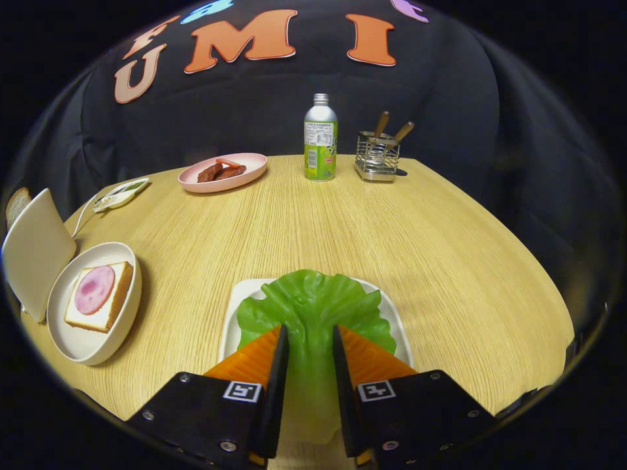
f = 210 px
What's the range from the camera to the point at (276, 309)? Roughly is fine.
Maybe 15 centimeters.

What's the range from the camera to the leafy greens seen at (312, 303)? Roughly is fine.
Maybe 15 centimeters.

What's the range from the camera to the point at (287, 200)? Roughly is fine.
Maybe 37 centimeters.

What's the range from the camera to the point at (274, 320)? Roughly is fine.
Maybe 14 centimeters.

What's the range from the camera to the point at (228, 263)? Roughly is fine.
Maybe 23 centimeters.

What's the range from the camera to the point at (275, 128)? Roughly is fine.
Maybe 61 centimeters.

